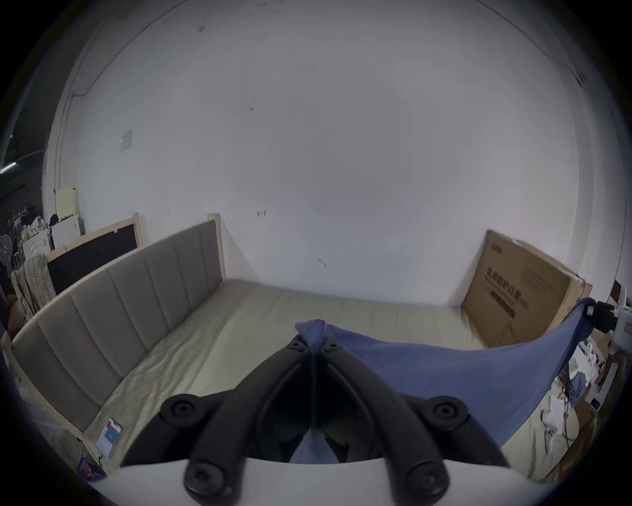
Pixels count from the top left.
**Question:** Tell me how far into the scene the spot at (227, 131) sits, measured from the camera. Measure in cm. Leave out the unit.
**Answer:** 76.6

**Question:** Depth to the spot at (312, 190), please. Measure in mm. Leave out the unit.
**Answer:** 838

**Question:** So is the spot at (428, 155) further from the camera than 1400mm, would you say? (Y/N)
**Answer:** N

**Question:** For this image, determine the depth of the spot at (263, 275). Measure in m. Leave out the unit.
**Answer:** 1.034

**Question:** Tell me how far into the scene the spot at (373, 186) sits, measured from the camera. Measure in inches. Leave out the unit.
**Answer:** 31.3

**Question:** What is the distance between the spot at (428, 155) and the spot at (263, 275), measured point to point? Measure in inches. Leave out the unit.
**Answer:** 42.0

